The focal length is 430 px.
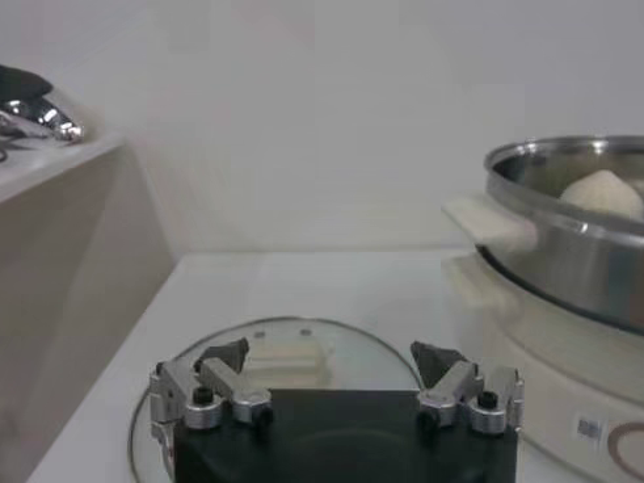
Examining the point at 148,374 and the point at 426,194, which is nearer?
the point at 148,374

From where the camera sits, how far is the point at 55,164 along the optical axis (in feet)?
1.699

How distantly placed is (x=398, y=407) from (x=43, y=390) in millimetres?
986

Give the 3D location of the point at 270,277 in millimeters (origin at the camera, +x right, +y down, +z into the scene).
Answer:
(-77, 54, 652)

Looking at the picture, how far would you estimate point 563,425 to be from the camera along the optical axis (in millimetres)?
333

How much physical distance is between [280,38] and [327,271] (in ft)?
1.125

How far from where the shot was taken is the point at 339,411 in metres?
0.154

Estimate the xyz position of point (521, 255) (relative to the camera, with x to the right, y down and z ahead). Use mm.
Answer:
(150, 10, 324)

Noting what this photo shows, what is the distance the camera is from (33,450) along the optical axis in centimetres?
96.5

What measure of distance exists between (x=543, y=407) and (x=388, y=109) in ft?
1.483

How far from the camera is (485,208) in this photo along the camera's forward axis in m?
0.347

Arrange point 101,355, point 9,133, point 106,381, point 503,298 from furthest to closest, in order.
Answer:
point 101,355 → point 9,133 → point 106,381 → point 503,298

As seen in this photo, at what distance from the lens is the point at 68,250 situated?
755 mm

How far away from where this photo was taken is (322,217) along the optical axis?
0.714 m

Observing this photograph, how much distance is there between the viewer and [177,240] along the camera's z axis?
742 mm

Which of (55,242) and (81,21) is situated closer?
(81,21)

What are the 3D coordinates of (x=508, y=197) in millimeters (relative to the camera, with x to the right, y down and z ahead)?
(143, -34, 332)

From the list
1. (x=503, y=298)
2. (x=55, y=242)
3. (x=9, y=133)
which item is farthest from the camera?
(x=55, y=242)

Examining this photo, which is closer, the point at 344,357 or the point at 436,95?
the point at 344,357

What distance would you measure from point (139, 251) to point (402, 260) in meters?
0.452

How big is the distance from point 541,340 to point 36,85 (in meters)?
0.684

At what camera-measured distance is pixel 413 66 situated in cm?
61.8

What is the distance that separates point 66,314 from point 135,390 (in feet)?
1.550
